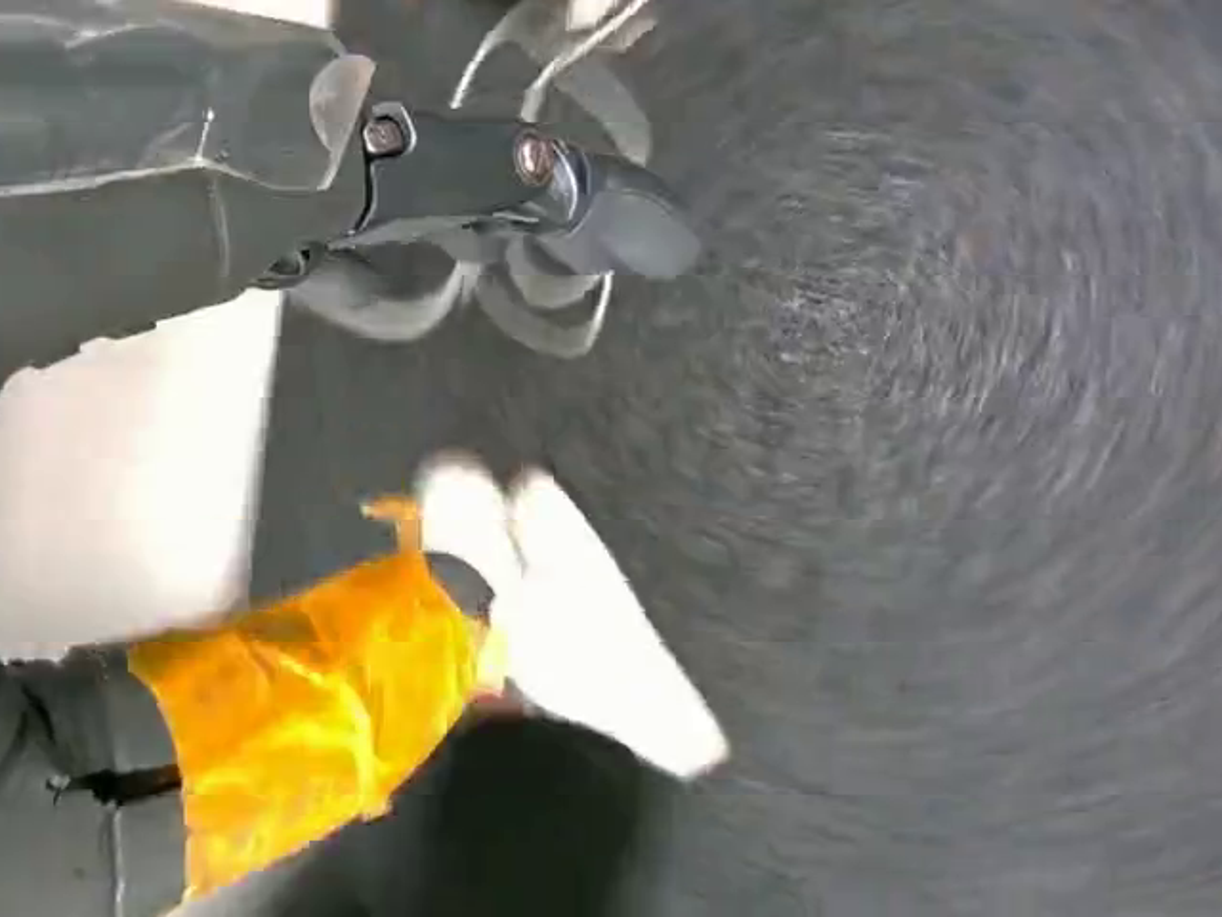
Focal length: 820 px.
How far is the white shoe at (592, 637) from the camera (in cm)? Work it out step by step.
True span ≈ 11.8 cm
Edge pixels: (517, 685), (640, 607)
Span in the image = sqrt((640 - 517)^2 + (685 - 607)^2) = 146 px
Depth = focal length * true span / span in the image = 820 * 11.8 / 146 = 66.3 cm
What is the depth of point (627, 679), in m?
0.652
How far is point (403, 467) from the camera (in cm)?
90.2
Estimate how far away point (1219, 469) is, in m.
0.479
